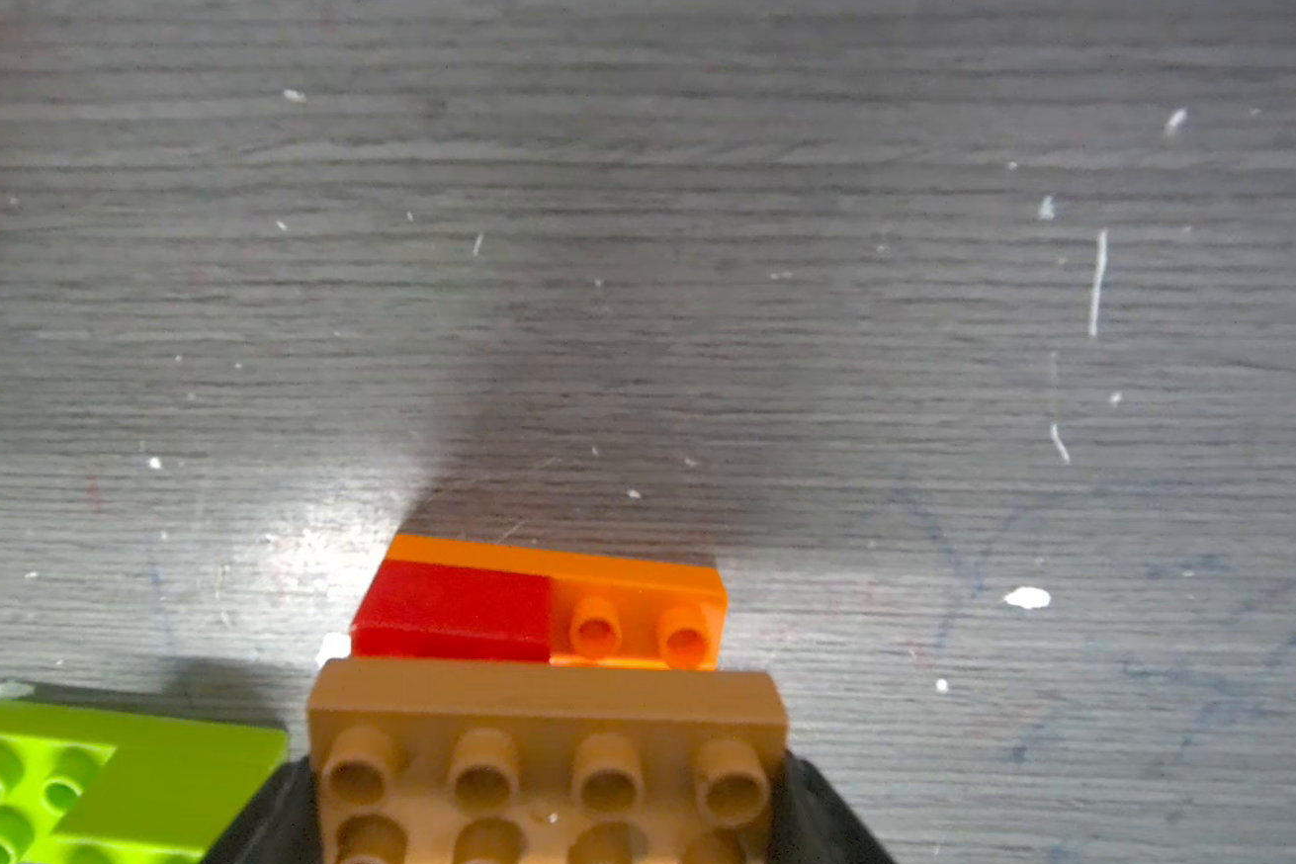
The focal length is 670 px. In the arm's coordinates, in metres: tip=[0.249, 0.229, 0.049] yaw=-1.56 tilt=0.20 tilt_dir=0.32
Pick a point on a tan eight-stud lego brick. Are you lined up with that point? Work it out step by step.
Tan eight-stud lego brick: pixel (545, 794)
Where the gripper would land: (568, 793)
Gap right in the image ~ -0.003 m
Gap up in the image ~ 0.006 m
Image right, in the arm's axes = (cos(yaw), sin(yaw)) = (cos(-1.56), sin(-1.56)) = (0.011, -1.000)
Image up, in the arm's axes = (-sin(yaw), cos(yaw)) = (1.000, 0.011)
Move = gap right * image right + gap up * image up = -0.003 * (0.011, -1.000) + 0.006 * (1.000, 0.011) = (0.006, 0.003) m
Goal = tip + move = (0.249, 0.229) + (0.006, 0.003) = (0.255, 0.232) m
Length of the move = sqrt(0.006**2 + 0.003**2) = 0.007 m
Lined up (within 0.02 m)? 0.007 < 0.02, so yes
